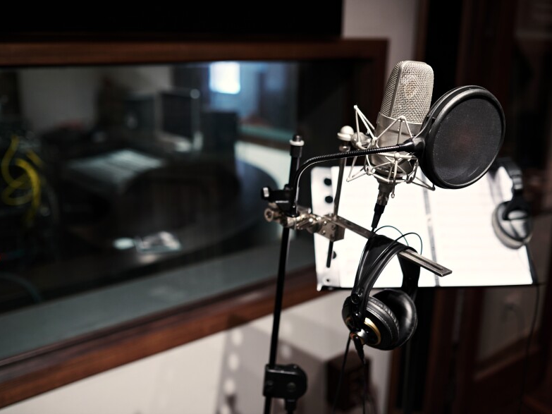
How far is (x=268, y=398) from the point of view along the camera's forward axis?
1262 mm

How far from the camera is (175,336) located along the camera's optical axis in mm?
1589

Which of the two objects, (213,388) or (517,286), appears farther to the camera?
(213,388)

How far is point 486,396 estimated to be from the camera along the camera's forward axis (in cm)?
231

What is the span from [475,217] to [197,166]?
1.61 meters

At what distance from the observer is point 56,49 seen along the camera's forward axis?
126cm

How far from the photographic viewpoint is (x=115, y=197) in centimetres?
278

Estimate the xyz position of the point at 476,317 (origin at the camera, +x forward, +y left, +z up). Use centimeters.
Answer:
(215, -79, -44)

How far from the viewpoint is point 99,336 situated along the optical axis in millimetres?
1506

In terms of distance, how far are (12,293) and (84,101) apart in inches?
53.5

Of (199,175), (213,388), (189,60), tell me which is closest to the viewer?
(189,60)

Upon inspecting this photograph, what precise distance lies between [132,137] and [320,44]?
1706 millimetres

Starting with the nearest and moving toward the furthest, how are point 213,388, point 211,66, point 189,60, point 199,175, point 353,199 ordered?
point 353,199 → point 189,60 → point 213,388 → point 211,66 → point 199,175

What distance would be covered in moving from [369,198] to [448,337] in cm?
124

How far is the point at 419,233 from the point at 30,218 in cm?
186

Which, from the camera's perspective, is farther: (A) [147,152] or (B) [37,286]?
(A) [147,152]

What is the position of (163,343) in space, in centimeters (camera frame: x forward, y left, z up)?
(157, 32, -39)

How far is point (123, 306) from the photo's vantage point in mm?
1735

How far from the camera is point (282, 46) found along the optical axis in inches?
65.0

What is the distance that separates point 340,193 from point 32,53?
76 cm

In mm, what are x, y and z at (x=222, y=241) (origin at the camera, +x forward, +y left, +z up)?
(2270, 223, -144)

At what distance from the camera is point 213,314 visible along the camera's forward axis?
1.67 m

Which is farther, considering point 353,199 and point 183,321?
point 183,321
